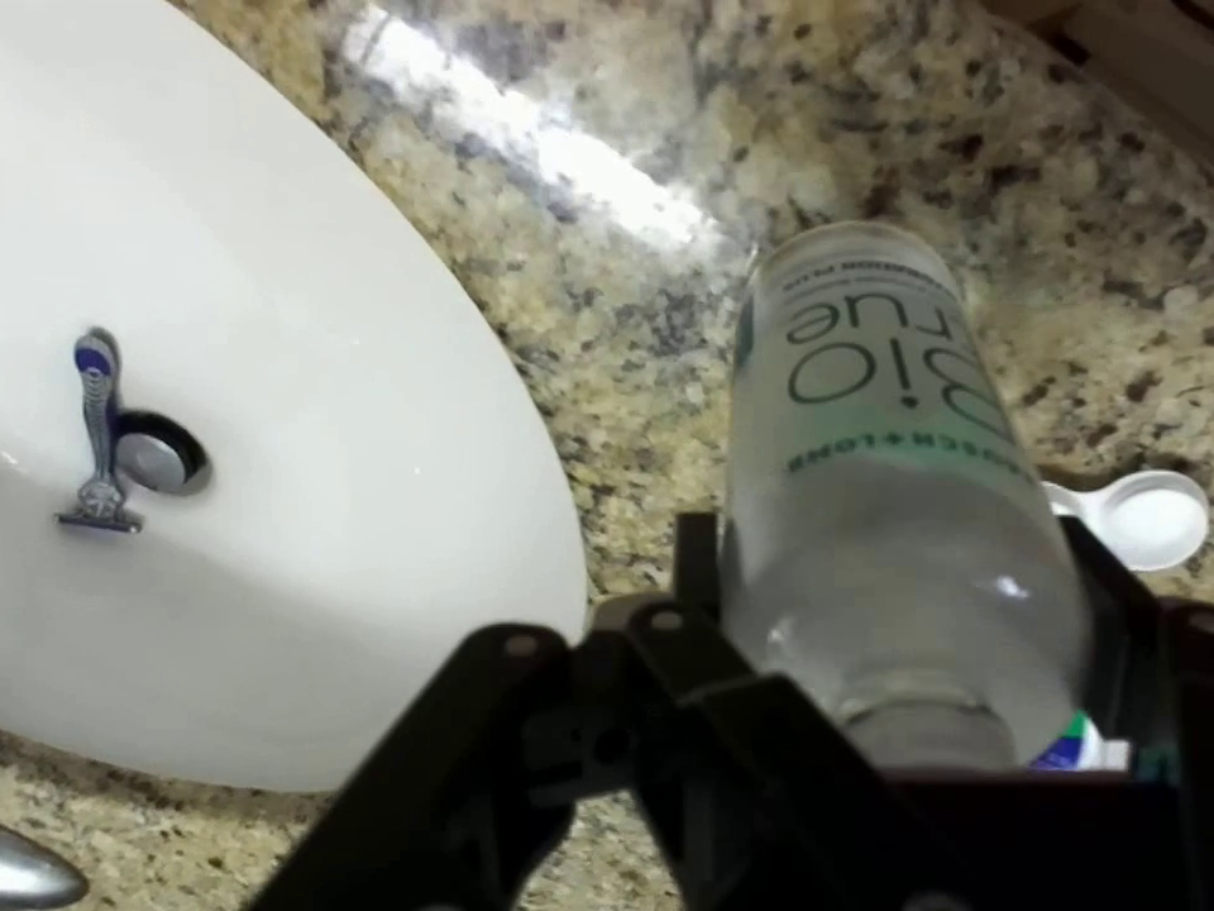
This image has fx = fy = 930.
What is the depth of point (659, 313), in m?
0.249
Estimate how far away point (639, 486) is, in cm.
28.1
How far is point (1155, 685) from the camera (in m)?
0.117
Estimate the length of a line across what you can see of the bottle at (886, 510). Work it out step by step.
True size ≈ 5.3 cm
Edge pixels: (723, 579), (1022, 453)
Apparent size = √((1022 - 723)² + (579 - 453)²) = 324 px
